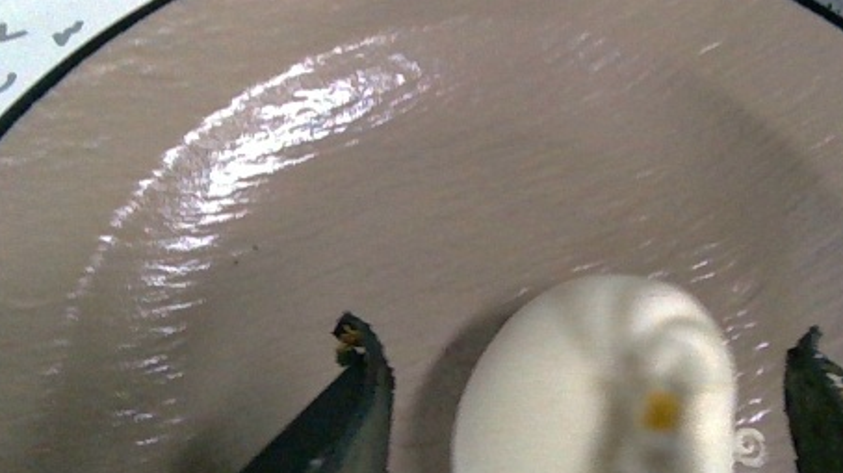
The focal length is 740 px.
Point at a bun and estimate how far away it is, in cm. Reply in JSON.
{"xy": [591, 446], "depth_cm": 11.4}
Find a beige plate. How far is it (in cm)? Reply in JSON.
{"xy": [476, 95], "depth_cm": 18.3}
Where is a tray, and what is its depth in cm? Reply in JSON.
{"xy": [6, 2], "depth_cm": 24.4}
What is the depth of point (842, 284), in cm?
14.8
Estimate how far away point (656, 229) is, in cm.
16.7
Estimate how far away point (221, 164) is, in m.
0.17
